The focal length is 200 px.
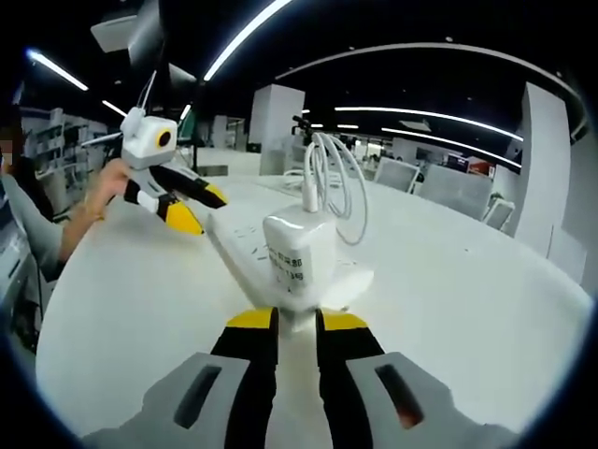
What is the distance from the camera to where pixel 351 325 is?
90 millimetres

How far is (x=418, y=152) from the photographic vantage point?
3.804m

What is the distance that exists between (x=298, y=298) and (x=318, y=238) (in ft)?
0.151

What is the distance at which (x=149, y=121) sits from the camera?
0.604 ft

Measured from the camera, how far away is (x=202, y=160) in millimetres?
1851

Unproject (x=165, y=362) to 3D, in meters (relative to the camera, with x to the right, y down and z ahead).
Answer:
(-0.082, 0.087, 0.080)

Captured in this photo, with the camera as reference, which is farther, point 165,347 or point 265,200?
point 265,200

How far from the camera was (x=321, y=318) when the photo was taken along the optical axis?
10.0cm

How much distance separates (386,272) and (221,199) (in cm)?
24.8

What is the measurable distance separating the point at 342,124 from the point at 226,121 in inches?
126.59

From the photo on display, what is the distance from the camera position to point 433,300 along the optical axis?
166 mm

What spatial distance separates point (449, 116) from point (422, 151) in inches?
44.71

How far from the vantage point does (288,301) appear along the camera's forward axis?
12.9cm

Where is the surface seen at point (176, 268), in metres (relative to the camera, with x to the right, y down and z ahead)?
(-0.123, 0.046, 0.170)

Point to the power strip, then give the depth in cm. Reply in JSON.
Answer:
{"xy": [242, 249], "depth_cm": 18.7}

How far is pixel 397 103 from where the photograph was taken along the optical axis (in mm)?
3461

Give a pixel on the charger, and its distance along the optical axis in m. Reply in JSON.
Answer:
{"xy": [296, 257], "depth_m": 0.108}

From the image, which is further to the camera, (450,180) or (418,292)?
(450,180)

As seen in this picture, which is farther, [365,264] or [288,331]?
[365,264]
